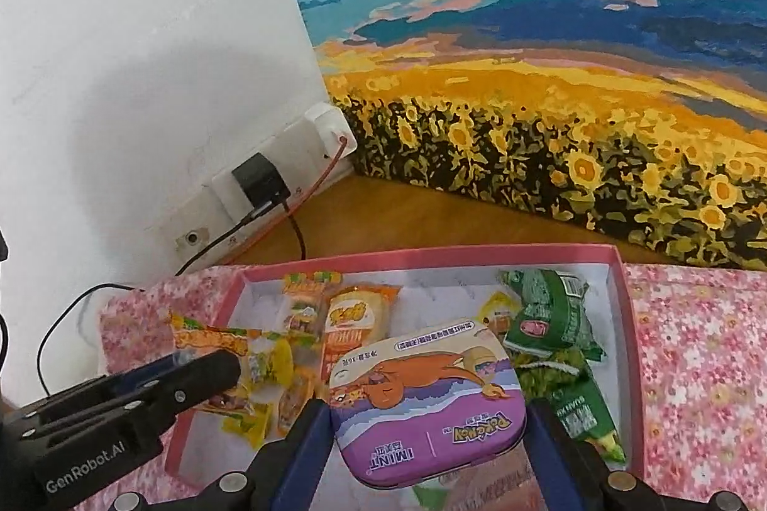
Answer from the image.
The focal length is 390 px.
(1) Would a 6 inches slot accommodate the purple mint tin widthwise?
Solution: Yep
(2) What's the range from the camera to the purple mint tin, in inches? Number only.
Solution: 4.4
(3) Work out how far the green packet at 553,322 is from the camera's viewpoint. Answer in inches. Number only.
Solution: 7.2
